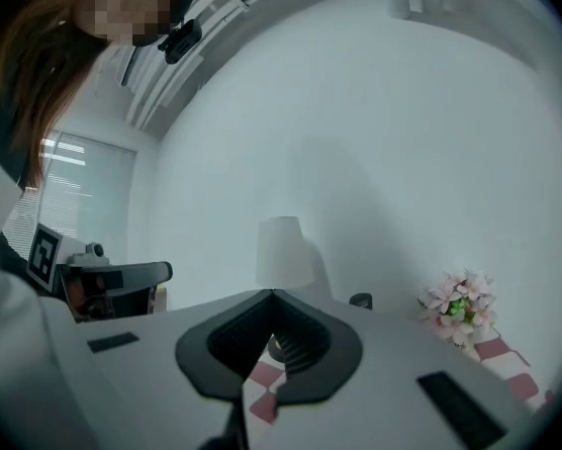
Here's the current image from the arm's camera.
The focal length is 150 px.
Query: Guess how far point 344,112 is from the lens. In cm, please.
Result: 42.1 cm
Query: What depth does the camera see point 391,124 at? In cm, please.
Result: 34.6 cm
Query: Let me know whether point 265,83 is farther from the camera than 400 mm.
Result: yes
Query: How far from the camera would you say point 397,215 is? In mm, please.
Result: 351 mm
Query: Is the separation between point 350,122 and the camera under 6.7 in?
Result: no
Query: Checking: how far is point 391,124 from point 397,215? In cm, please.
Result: 27.0 cm
